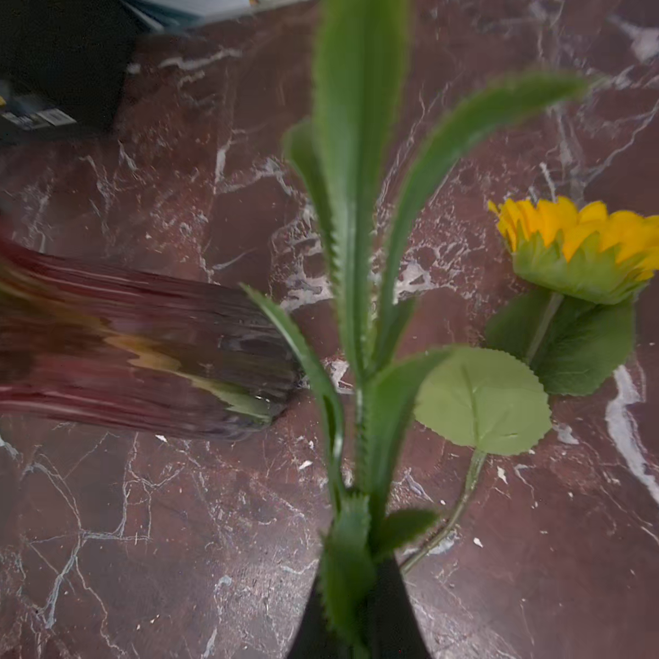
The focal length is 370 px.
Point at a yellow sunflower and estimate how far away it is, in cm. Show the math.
Pixel: (592, 252)
Opposite edges: (569, 295), (591, 203)
Apparent span = sqrt((591 - 569)**2 + (295 - 203)**2) = 95 px
Physical span ~ 4.6 cm
Depth = focal length * physical span / apparent span = 370 * 4.6 / 95 = 17.9 cm
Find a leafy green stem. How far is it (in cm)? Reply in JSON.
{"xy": [479, 458], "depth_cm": 21.9}
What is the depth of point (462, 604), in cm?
22.1
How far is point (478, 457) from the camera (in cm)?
21.6
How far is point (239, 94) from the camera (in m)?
0.371
